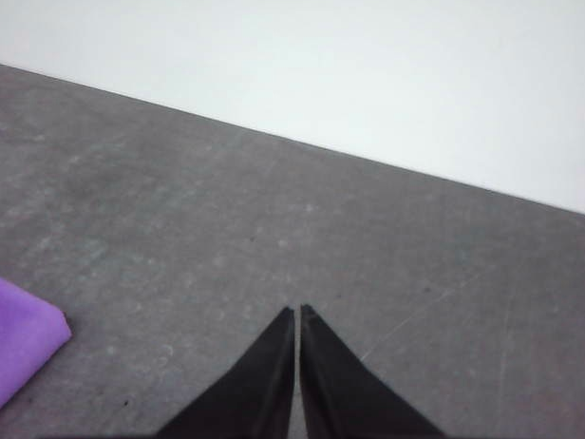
Query: Nearer to camera: the point at (406, 311), or the point at (273, 396)?
[A] the point at (406, 311)
[B] the point at (273, 396)
Result: B
Query: Give the depth of the point at (269, 406) relative to the camera.
[A] 5.0 centimetres
[B] 7.5 centimetres
[C] 11.3 centimetres
[D] 16.9 centimetres
Result: B
Query: Which is nearer in depth, the point at (550, 34) or the point at (155, 78)?
[A] the point at (155, 78)
[B] the point at (550, 34)
Result: B
Query: How distant is the point at (329, 11) from the point at (155, 78)?
[A] 9.3 centimetres
[B] 33.5 centimetres
[C] 17.7 centimetres
[D] 4.9 centimetres
Result: B
Query: How far does the point at (430, 24) lie from the point of view of this shot?
[A] 62.7 centimetres
[B] 40.8 centimetres
Result: A
Query: What distance is there between the point at (430, 24) and the point at (550, 34)?
[A] 33.9 centimetres
[B] 16.3 centimetres
[C] 70.3 centimetres
[D] 145.8 centimetres
Result: B
